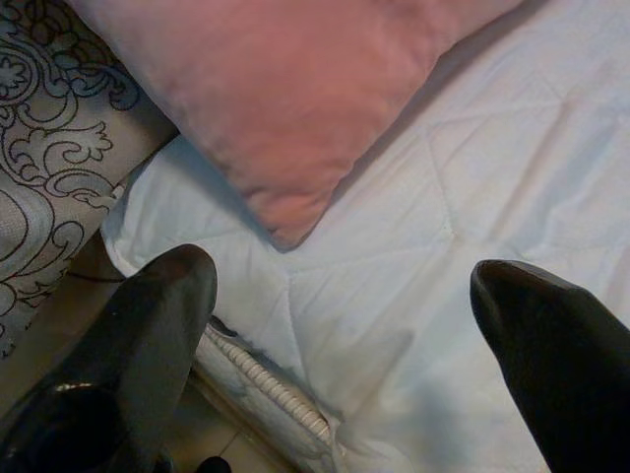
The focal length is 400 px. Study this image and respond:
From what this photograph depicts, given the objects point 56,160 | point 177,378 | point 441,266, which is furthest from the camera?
point 56,160

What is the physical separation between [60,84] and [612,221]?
33.0 cm

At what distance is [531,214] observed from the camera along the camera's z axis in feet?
0.676

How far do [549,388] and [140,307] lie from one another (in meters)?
0.076

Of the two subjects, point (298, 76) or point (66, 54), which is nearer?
point (298, 76)

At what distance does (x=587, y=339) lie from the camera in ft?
0.212

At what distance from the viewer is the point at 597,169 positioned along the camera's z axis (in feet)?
0.710

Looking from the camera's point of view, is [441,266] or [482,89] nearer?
[441,266]

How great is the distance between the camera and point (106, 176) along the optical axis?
0.264m

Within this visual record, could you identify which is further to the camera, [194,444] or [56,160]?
[194,444]

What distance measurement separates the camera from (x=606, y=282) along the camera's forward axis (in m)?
0.182

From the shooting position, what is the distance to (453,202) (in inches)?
8.52

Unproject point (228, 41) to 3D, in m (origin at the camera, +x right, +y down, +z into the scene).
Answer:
(-0.036, -0.083, 0.169)

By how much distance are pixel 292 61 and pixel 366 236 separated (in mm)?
96

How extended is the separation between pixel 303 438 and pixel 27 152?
0.793ft

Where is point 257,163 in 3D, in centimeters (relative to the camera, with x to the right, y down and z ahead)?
(-2.8, -3.6, 20.0)

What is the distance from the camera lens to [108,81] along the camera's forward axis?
10.53 inches

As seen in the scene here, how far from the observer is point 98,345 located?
0.060 meters

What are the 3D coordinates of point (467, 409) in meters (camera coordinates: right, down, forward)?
(0.067, 0.076, 0.172)

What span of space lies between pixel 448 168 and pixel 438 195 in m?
0.021

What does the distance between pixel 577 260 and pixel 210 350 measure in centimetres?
23.7

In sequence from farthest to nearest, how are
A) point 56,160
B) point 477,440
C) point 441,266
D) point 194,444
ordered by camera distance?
point 194,444, point 56,160, point 441,266, point 477,440

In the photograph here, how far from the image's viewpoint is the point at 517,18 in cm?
30.6
